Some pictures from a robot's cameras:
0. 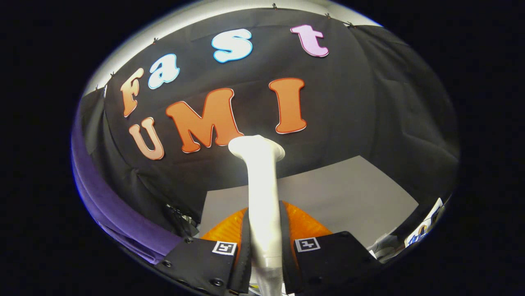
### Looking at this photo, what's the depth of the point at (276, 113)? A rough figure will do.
I'd say 62 centimetres.

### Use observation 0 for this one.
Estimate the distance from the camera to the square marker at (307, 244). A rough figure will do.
The depth is 6 centimetres.

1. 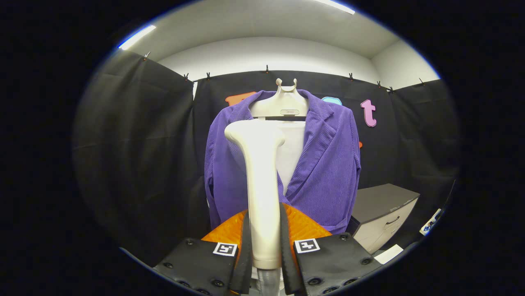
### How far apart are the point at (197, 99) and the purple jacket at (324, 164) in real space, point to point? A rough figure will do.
122 centimetres or so.

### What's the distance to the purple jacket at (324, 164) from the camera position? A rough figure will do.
32 centimetres.

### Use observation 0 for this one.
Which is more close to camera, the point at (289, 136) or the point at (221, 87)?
Pretty sure it's the point at (221, 87).

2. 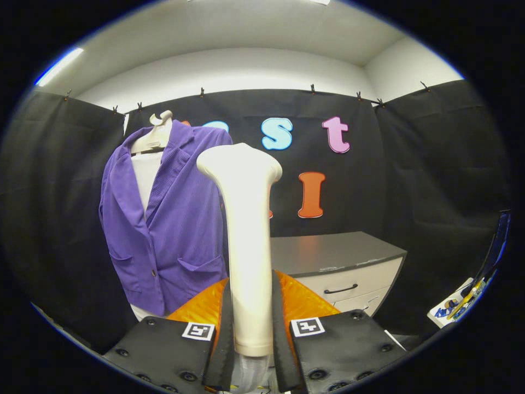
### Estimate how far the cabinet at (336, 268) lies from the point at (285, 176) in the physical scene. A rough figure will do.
Just about 75 centimetres.

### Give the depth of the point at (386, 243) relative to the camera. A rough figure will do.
Somewhere near 55 centimetres.

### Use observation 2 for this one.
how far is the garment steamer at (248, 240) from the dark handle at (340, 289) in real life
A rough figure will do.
Estimated: 50 centimetres.

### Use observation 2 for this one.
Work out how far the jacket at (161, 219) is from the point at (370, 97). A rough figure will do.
Straight line: 181 centimetres.

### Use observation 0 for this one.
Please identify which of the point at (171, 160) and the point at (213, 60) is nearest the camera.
The point at (213, 60) is closer.

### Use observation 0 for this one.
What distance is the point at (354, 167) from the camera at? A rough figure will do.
37 centimetres from the camera.

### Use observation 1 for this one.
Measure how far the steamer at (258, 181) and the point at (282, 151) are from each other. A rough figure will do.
Looks like 22 centimetres.

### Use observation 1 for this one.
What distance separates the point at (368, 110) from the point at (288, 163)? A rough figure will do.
Somewhere around 115 centimetres.

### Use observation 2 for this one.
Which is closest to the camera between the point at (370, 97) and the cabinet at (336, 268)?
the cabinet at (336, 268)

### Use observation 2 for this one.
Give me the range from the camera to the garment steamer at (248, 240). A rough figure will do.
Its depth is about 12 centimetres.

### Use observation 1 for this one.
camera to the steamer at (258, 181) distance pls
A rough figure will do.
12 centimetres from the camera.

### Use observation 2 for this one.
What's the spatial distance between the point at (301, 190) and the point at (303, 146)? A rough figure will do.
Approximately 32 centimetres.

